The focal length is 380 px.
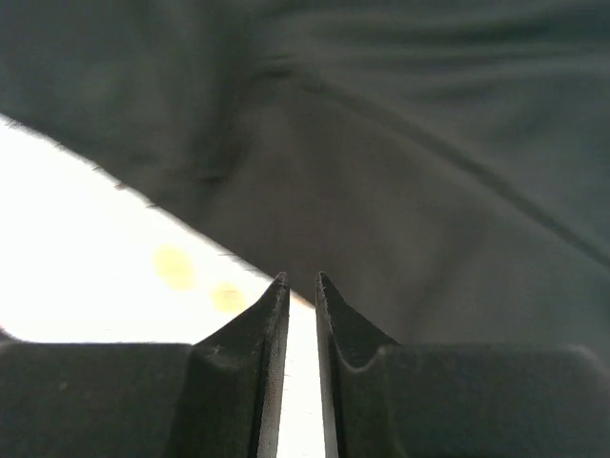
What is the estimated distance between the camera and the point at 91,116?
21.4cm

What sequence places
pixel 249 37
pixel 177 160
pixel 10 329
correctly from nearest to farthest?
pixel 249 37 → pixel 177 160 → pixel 10 329

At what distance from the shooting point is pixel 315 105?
0.197 metres

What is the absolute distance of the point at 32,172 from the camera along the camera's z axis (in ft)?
0.749

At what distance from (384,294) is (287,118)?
0.115 m

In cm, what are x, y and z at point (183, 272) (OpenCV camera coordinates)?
(-7.6, 2.5, 23.4)

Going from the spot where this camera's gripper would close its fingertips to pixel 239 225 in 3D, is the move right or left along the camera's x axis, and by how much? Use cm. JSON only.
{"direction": "left", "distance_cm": 3.7}

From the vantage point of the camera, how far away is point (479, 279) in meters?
0.214

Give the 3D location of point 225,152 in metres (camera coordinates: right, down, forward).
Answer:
(-0.045, -0.045, 0.210)

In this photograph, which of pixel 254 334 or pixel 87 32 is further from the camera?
pixel 87 32

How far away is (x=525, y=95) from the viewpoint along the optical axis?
0.188m

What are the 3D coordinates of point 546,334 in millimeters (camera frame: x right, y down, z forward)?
(142, 60, 218)

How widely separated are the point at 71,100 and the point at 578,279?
12.06 inches

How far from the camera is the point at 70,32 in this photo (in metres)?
0.201

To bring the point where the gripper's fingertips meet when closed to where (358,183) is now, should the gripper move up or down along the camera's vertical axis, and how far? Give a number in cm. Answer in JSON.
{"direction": "up", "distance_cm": 4.6}

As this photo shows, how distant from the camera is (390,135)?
198 mm

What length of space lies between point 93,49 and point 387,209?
0.184m

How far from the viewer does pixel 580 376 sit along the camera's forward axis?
32 mm

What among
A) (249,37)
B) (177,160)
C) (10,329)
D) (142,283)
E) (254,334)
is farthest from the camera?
(10,329)

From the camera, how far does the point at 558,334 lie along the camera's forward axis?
21.8 cm

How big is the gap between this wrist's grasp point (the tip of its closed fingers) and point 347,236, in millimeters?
72

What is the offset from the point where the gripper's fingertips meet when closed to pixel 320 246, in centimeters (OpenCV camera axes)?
(1.0, -1.1, 6.9)

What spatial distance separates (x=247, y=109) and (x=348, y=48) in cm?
6.1

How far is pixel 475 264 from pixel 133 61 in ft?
0.726

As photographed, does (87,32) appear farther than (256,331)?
Yes

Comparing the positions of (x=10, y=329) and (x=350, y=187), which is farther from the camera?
(x=10, y=329)

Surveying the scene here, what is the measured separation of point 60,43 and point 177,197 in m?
0.103
